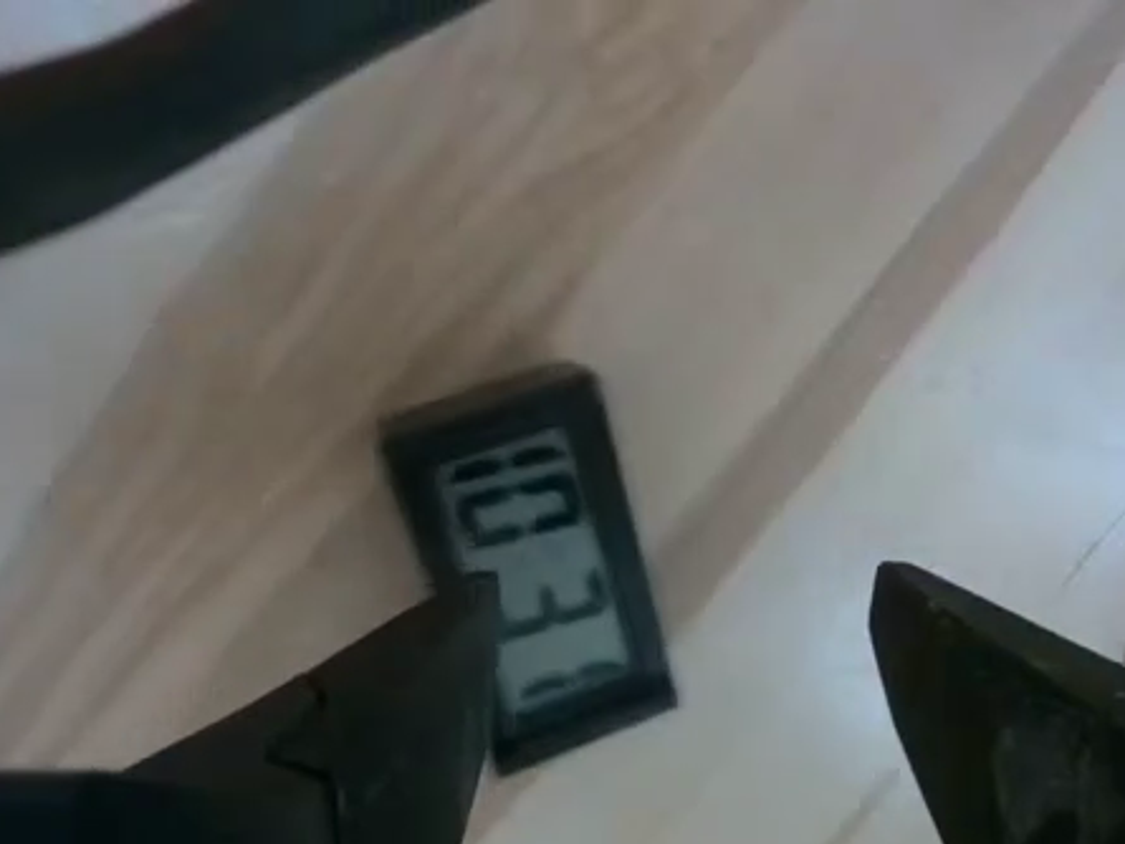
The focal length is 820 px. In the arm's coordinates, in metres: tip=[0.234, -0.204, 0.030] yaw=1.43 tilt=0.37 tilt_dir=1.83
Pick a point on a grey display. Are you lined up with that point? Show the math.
Grey display: at (542, 569)
Going straight down, the gripper lands at: (625, 545)
Offset right in the picture: about -0.015 m
Offset up in the picture: about -0.003 m
Picture right, in the arm's axes = (cos(yaw), sin(yaw)) = (cos(1.43), sin(1.43)) = (0.140, 0.990)
Picture up, in the arm's axes = (-sin(yaw), cos(yaw)) = (-0.990, 0.140)
Move = offset right * picture right + offset up * picture up = -0.015 * (0.140, 0.990) + (-0.003) * (-0.990, 0.140) = (0.001, -0.015) m
Goal = tip + move = (0.234, -0.204) + (0.001, -0.015) = (0.235, -0.219) m
Length of the move = sqrt(0.001^2 + (-0.015)^2) = 0.015 m
Lined up (within 0.02 m)? 0.015 < 0.02, so yes
